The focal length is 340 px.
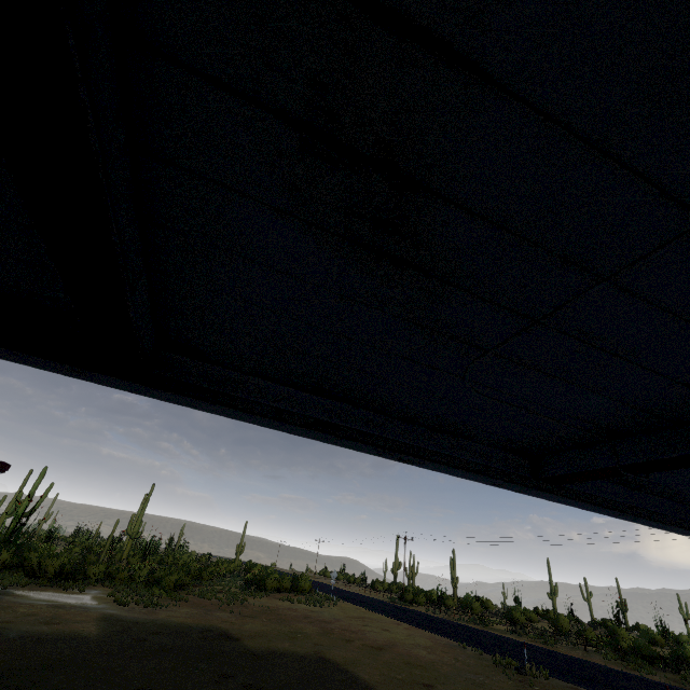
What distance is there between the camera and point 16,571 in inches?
971

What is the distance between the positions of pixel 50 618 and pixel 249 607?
47.2 ft

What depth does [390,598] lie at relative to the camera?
49.9m

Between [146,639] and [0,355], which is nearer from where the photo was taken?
[0,355]

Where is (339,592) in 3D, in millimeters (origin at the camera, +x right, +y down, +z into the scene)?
(-820, 34223, 47719)

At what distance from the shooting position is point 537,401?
2.34 meters

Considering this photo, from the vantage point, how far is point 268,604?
27.5m

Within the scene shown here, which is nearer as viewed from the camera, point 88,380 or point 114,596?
point 88,380

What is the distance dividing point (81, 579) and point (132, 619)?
14.0 metres

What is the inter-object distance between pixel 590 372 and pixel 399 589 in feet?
282

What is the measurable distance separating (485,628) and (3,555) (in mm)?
39501

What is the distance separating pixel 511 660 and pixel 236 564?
52.5 m

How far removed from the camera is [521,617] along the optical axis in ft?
121

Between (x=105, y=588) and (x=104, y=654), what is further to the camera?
(x=105, y=588)

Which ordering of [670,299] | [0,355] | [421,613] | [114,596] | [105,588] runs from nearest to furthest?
[670,299] → [0,355] → [114,596] → [105,588] → [421,613]

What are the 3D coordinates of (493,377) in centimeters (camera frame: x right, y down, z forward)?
(93, 21, 216)

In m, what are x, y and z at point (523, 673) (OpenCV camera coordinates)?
(8.04, 14.79, 15.54)

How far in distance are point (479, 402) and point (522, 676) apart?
20.4 m

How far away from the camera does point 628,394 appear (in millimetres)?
2096

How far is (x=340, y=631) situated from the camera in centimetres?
2020

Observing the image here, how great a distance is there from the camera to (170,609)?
2017 cm

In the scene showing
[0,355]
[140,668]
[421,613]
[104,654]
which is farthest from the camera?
[421,613]

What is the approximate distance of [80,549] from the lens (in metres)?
48.7
